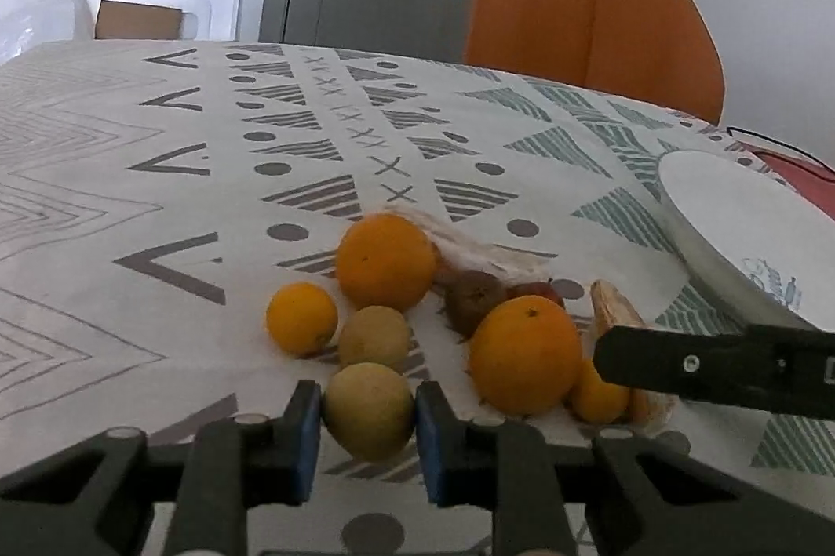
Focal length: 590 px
Query: Where the brown fruit near (471, 294) currently is, that's where the small round orange fruit near (300, 319) should go; what's the move in the camera's left/right, up/down and forward/back directions? Use inches. Count right and down and forward as positive.
Result: (2.5, -0.3, 1.1)
Query: The plate near (776, 259) is where the brown fruit near (471, 294) has to end up. Which way does it move, left or right?
Result: right
Query: Is the small round orange fruit near (300, 319) narrow enough for a parallel gripper with a 2 in stroke?
Result: yep
Query: Thinking about the brown fruit near (471, 294), would the plate near (776, 259) need to go farther away from the camera or closer to the camera to end up in the same spot?
Result: closer
